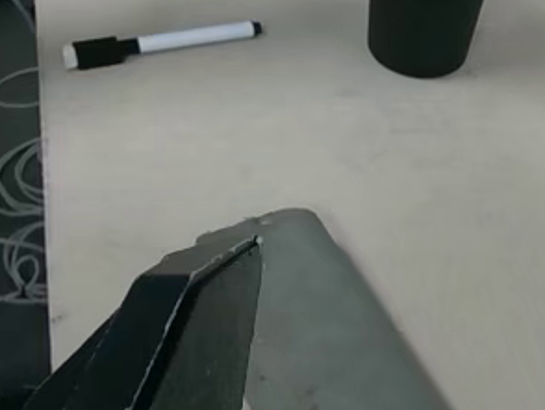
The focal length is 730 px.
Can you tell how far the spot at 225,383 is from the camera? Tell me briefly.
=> The spot at 225,383 lies at roughly 87 millimetres from the camera.
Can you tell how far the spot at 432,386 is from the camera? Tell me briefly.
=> The spot at 432,386 lies at roughly 269 millimetres from the camera.
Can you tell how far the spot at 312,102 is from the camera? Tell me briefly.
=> The spot at 312,102 lies at roughly 393 millimetres from the camera.
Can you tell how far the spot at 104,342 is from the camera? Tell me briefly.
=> The spot at 104,342 lies at roughly 72 millimetres from the camera.
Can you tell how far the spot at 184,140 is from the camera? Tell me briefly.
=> The spot at 184,140 lies at roughly 372 millimetres from the camera.
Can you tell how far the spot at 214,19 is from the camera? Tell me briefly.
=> The spot at 214,19 lies at roughly 447 millimetres from the camera.
